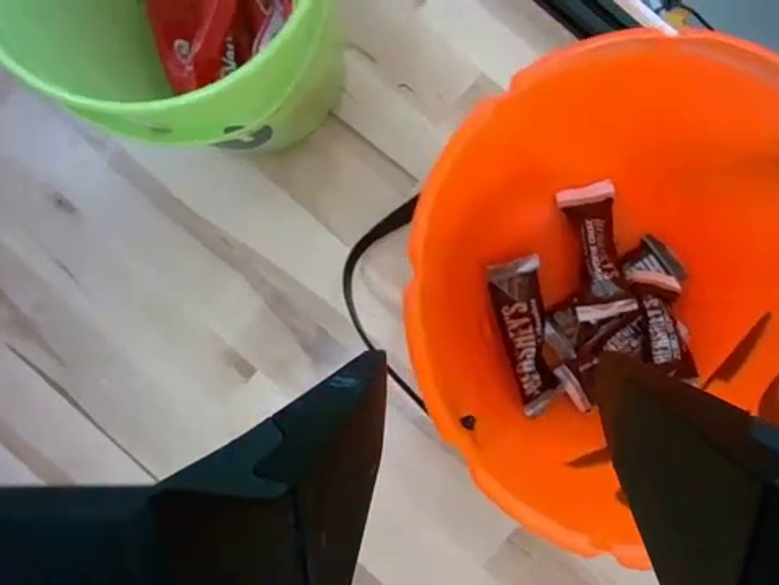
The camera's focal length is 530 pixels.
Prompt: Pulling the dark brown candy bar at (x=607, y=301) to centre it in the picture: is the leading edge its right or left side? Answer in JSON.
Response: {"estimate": "left"}

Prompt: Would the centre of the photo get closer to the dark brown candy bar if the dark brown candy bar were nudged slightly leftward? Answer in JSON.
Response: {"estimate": "yes"}

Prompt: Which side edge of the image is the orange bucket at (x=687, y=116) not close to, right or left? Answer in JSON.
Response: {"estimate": "left"}

